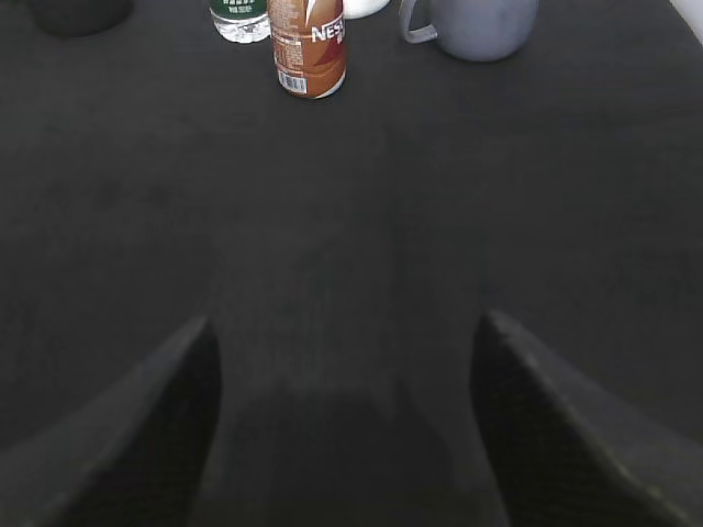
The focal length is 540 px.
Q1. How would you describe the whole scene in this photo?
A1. A dark, nearly empty surface fills most of the view, with several items lined up along the top edge and cut off by it. They include a black rounded object, a clear container with a green label, a brown can, something white and a greyish-blue mug. Two blurry dark gripper fingers reach in from the bottom.

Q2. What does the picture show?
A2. It shows a dark surface with a few drink containers and other items along the top edge, and blurry gripper fingers at the bottom.

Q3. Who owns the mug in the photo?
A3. I can't tell from the photo who owns the mug.

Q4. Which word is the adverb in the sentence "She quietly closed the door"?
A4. The adverb is "quietly".

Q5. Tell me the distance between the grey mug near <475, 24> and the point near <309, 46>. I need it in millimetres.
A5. around 121 mm

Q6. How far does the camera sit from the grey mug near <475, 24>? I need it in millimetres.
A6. around 375 mm

